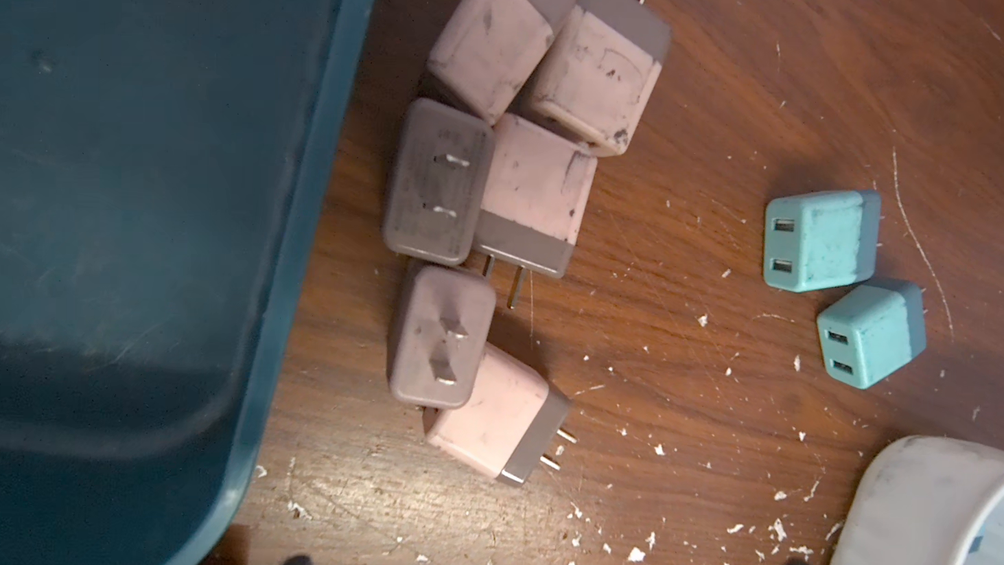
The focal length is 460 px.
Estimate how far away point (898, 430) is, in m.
0.312
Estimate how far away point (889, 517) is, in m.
0.275
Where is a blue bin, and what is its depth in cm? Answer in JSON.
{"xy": [124, 14], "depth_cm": 13.7}
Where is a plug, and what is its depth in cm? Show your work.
Pixel: (499, 432)
Edges: (475, 469), (532, 369)
Apparent span = sqrt((532 - 475)^2 + (469 - 369)^2) = 115 px
Physical span: about 4.2 cm
Distance from the camera = focal length * physical span / apparent span = 460 * 4.2 / 115 = 16.8 cm
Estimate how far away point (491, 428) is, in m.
0.176
